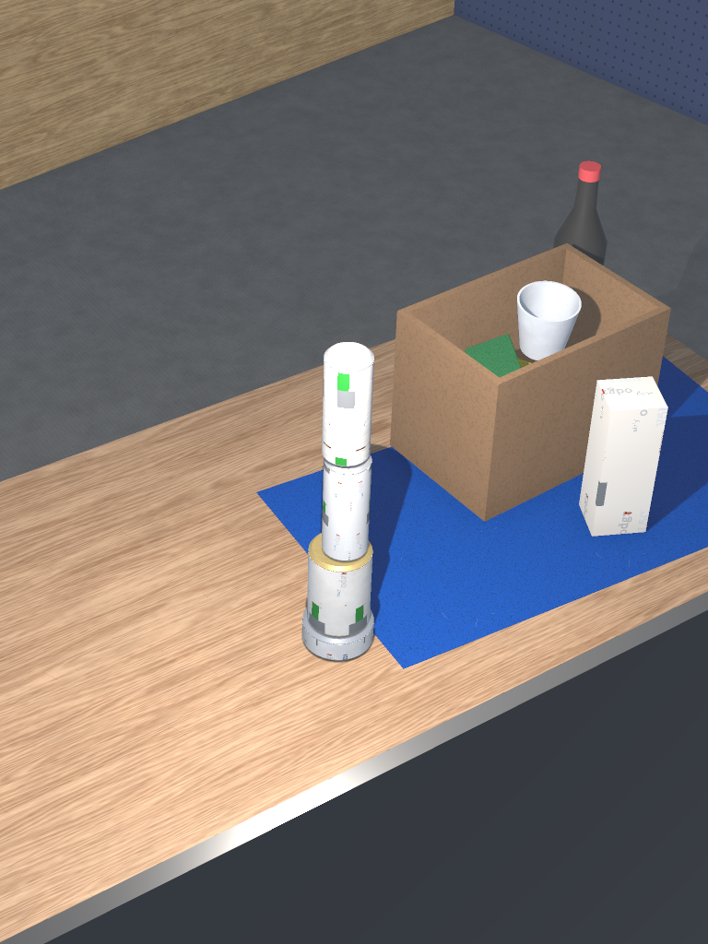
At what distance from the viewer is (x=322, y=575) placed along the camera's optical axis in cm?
193.2

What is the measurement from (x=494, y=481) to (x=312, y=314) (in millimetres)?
2047

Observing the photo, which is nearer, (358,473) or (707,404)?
(358,473)

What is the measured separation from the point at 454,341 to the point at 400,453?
0.170 meters

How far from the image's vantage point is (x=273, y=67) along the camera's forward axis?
5121 millimetres

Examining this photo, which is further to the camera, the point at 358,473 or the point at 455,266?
the point at 455,266

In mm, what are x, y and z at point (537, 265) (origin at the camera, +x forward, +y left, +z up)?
(2315, -251, 281)

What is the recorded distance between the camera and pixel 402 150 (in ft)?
15.903

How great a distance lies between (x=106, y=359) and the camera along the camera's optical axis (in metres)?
3.994

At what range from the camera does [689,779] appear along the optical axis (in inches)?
72.71

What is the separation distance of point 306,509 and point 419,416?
0.195 m

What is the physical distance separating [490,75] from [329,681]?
3616mm

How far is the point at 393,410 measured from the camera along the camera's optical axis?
2297mm

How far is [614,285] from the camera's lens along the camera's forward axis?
2.282 metres

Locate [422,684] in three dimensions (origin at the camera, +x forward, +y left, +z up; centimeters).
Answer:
(198.1, -8.0, -24.8)

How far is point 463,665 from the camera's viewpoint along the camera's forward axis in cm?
200.8

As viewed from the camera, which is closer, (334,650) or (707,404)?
(334,650)
